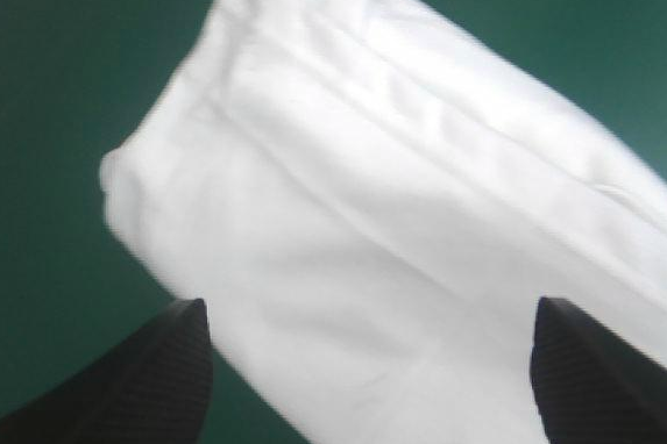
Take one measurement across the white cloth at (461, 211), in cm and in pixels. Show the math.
Real size ≈ 18.2 cm
Endpoints: (296, 426), (553, 93)
Apparent size = √((553 − 296)² + (426 − 93)²) = 421 px
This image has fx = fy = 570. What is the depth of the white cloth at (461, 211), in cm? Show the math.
Depth = focal length × real size / apparent size = 570 × 18.2 / 421 = 24.6 cm
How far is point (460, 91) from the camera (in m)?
0.25
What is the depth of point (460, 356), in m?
0.24
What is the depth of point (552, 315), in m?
0.11
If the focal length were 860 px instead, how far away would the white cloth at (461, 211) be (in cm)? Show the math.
Depth = focal length × real size / apparent size = 860 × 18.2 / 421 = 37.2 cm
